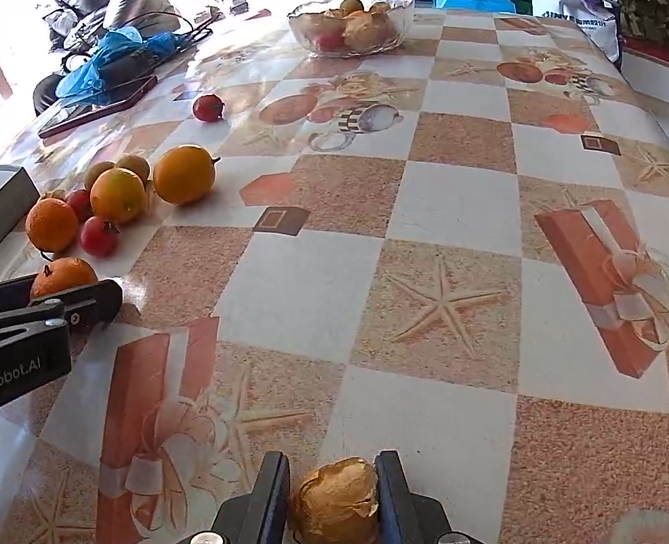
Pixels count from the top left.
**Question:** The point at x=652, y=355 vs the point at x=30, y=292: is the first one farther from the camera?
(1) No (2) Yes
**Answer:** (1) No

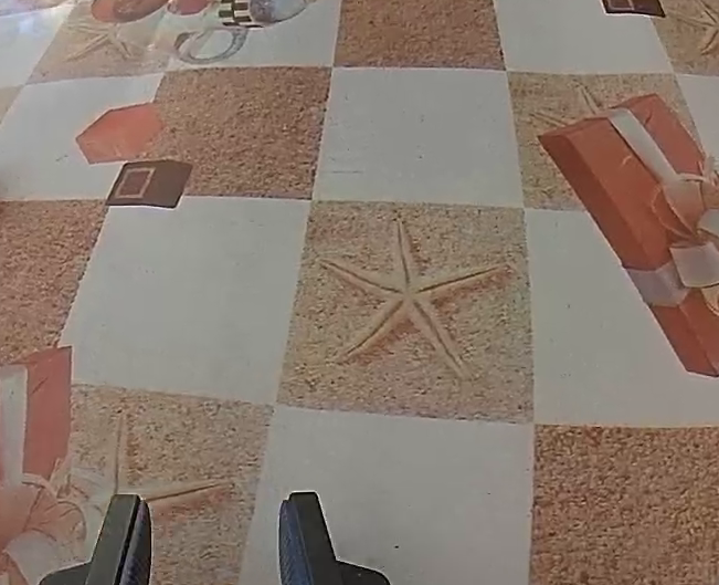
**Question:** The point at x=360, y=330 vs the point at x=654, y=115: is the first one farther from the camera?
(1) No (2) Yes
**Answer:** (1) No

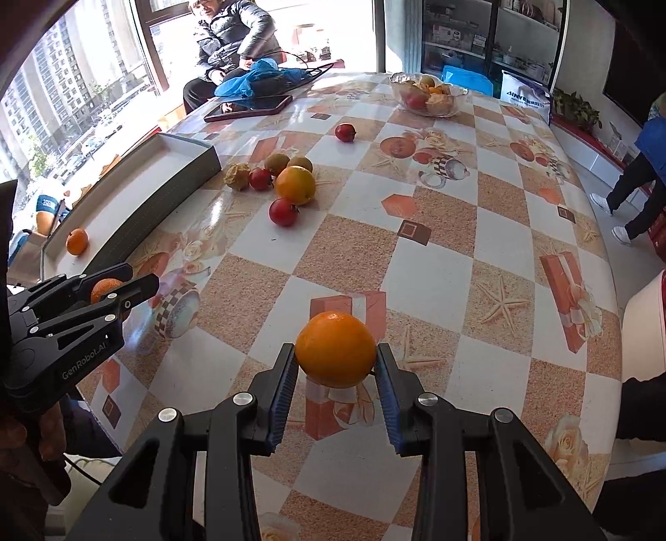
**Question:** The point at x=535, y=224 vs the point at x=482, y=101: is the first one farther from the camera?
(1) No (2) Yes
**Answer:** (1) No

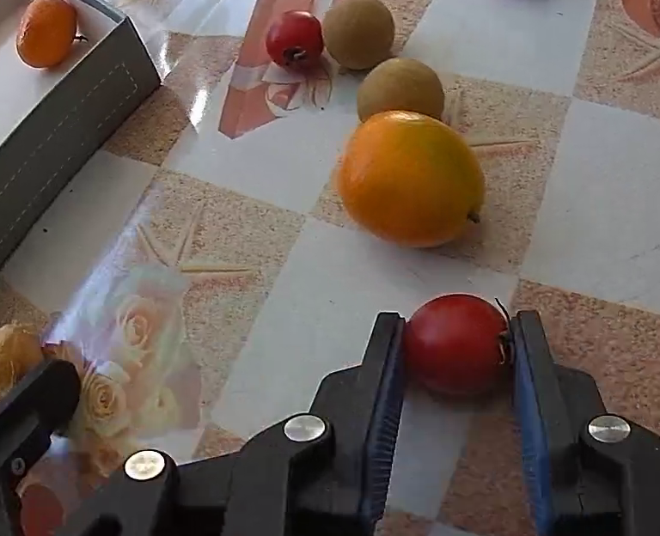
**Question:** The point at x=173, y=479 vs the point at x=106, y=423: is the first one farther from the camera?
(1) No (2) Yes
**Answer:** (1) No

